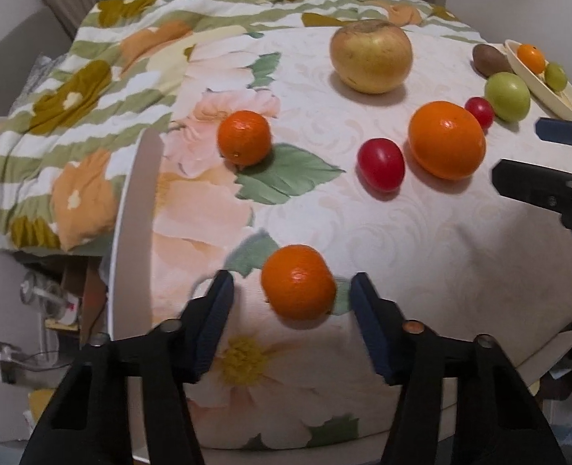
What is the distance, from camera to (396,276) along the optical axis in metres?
0.136

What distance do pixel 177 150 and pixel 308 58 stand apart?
0.162m

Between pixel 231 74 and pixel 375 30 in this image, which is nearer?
pixel 375 30

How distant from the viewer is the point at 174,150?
0.571ft

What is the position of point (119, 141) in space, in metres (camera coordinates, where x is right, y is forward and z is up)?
(-0.364, 0.450, 0.187)

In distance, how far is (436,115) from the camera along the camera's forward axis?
0.130 meters

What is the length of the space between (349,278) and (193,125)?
0.541 ft

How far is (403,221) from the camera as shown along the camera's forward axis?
0.487 ft

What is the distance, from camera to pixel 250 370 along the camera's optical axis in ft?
0.400

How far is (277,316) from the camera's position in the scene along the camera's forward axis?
0.436 feet

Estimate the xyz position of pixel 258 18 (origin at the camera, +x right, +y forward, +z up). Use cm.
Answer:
(-8.8, 57.2, 63.0)

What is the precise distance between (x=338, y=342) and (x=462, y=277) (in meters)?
0.086

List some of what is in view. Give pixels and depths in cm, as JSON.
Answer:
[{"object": "small orange", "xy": [298, 281], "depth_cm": 10.8}, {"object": "tablecloth", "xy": [379, 222], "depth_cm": 14.9}, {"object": "counter", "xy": [442, 248], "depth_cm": 14.0}]

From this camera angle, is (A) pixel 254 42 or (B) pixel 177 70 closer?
(A) pixel 254 42

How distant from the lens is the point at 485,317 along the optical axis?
119 mm

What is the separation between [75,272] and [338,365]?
3.341ft

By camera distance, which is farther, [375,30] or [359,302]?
[375,30]

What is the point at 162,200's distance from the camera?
0.517 ft
